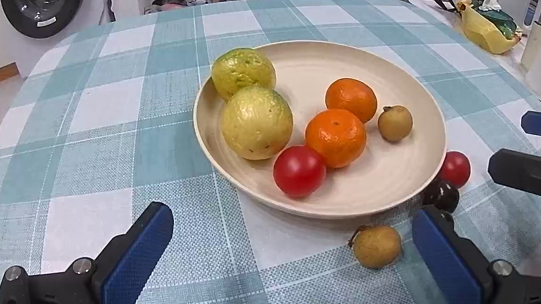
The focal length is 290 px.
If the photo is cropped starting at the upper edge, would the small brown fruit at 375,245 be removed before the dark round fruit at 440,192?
no
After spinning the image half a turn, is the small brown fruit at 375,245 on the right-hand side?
no
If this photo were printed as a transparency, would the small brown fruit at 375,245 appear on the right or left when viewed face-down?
left
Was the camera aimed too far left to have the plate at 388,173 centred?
yes
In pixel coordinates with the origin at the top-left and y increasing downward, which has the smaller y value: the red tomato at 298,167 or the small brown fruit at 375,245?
the red tomato
